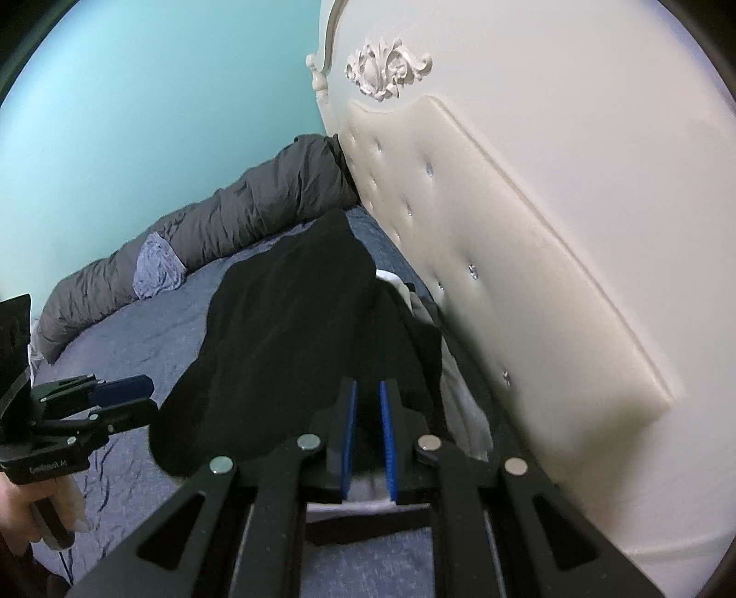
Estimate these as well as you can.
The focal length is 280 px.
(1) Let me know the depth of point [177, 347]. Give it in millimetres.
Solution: About 604 millimetres from the camera.
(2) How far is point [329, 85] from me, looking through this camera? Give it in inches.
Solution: I'd say 26 inches.
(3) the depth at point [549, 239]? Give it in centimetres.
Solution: Close to 17 centimetres.
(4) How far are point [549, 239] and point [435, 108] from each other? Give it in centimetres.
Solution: Straight line: 18 centimetres.
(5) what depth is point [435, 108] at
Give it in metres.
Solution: Around 0.23 metres.
